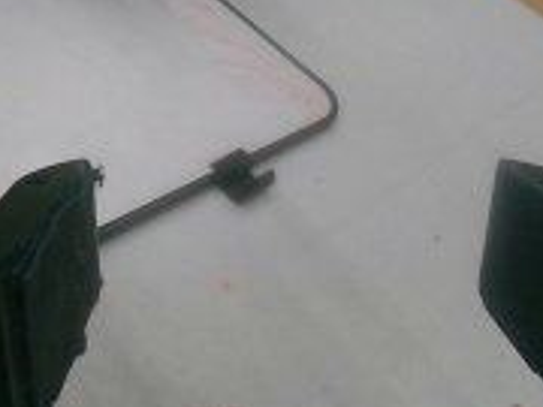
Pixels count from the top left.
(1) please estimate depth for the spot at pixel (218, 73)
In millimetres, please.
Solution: Estimated at 274 mm.
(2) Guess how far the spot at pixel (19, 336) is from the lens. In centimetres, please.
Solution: Around 7.0 cm.
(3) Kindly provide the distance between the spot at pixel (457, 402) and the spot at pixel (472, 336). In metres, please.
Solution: I'd say 0.028 m.
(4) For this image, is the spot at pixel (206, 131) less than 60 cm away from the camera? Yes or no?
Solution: Yes
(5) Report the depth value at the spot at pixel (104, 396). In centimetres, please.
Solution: I'd estimate 17.4 cm.
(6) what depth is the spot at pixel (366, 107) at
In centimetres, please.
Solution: I'd estimate 29.8 cm.
